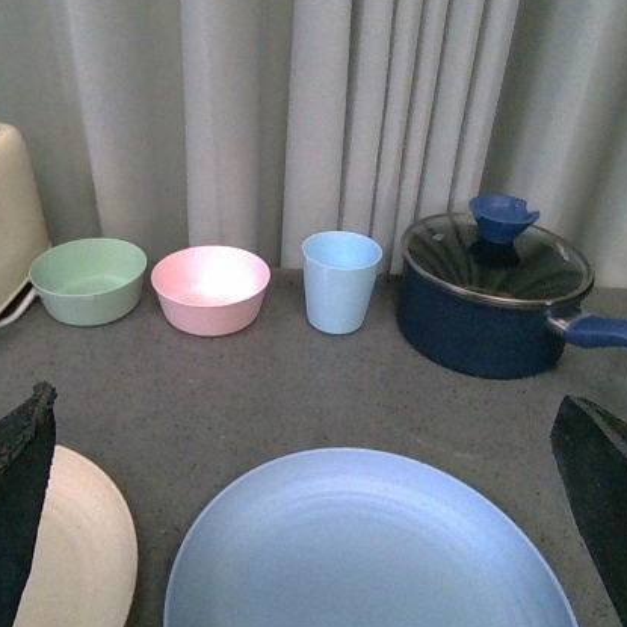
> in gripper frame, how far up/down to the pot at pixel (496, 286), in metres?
down by 0.187 meters
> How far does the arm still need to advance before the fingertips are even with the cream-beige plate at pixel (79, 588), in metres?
~0.136 meters
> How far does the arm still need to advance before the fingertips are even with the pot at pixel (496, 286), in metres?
~0.356 meters
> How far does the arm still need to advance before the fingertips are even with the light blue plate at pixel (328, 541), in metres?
~0.173 meters
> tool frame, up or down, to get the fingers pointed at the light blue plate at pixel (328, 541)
down
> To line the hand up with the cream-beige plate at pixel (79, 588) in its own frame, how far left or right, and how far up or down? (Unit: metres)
left by 0.108 meters; down by 0.263 meters
